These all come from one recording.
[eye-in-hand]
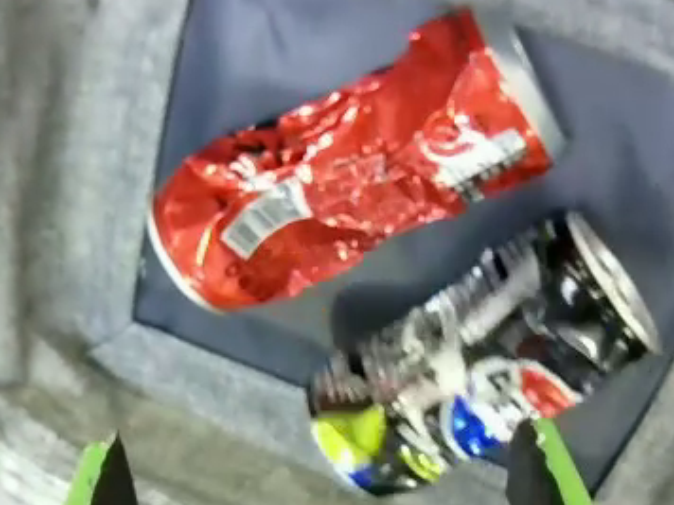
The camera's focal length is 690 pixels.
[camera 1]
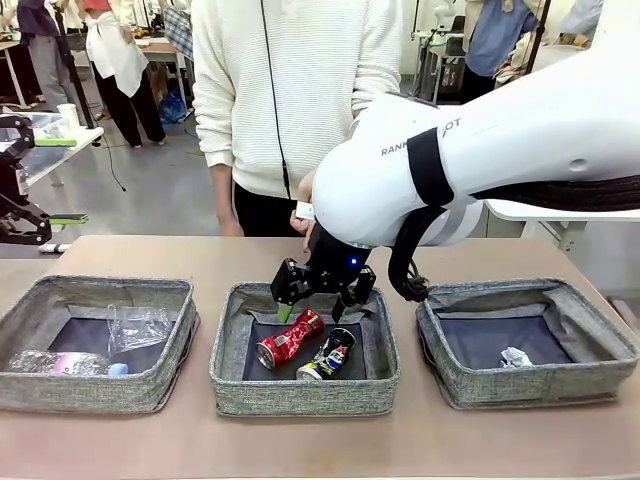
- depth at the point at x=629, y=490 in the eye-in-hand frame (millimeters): 235
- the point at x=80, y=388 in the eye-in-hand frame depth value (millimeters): 273
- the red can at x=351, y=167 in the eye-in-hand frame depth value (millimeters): 195
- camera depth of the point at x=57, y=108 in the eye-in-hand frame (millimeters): 236
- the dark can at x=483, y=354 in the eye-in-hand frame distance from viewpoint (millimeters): 202
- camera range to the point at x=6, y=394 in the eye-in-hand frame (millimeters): 245
